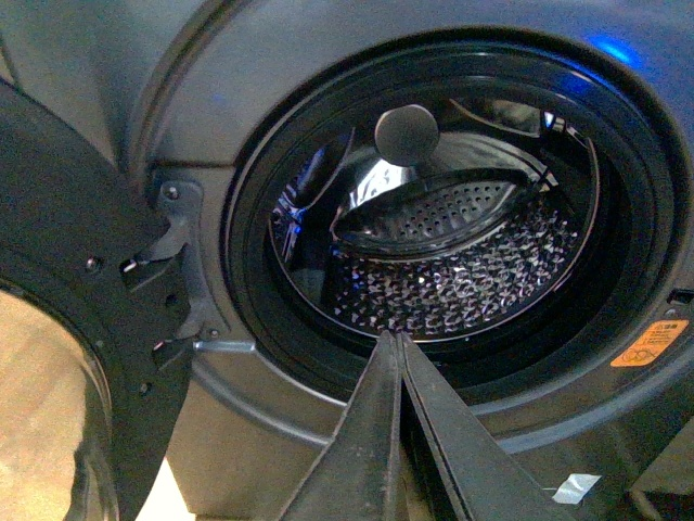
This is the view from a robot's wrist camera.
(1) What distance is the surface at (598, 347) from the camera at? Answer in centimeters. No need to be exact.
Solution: Around 42 centimeters
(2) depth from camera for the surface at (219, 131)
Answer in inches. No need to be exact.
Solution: Around 12 inches
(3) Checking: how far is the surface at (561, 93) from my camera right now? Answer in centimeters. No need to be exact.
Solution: Around 28 centimeters
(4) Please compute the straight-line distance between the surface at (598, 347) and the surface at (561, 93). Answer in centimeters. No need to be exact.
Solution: Around 26 centimeters
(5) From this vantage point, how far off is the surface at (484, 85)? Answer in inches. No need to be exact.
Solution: Around 11 inches
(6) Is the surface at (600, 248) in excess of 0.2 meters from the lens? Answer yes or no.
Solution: Yes
